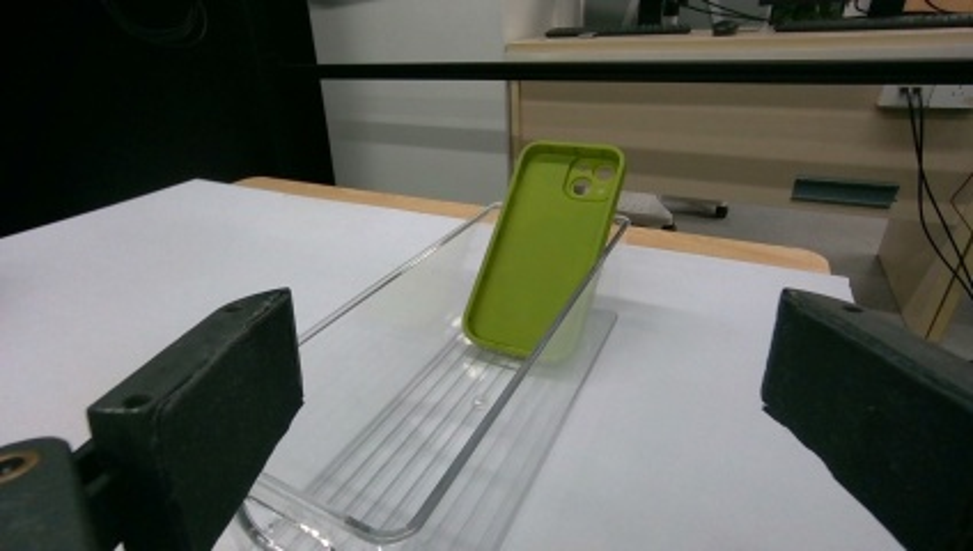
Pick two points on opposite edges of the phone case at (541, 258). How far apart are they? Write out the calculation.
Physical size ≈ 15.3 cm
Opposite edges: (508, 353), (581, 145)
Size in pixels = sqrt((581 - 508)^2 + (353 - 145)^2) = 220 px
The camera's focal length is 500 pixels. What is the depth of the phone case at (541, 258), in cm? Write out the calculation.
Depth = focal length * physical size / size in pixels = 500 * 15.3 / 220 = 34.8 cm
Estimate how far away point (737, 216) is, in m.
2.06
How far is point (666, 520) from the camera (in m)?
0.21
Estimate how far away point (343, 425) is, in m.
0.25
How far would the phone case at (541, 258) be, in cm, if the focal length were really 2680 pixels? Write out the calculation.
Depth = focal length * physical size / size in pixels = 2680 * 15.3 / 220 = 186.4 cm
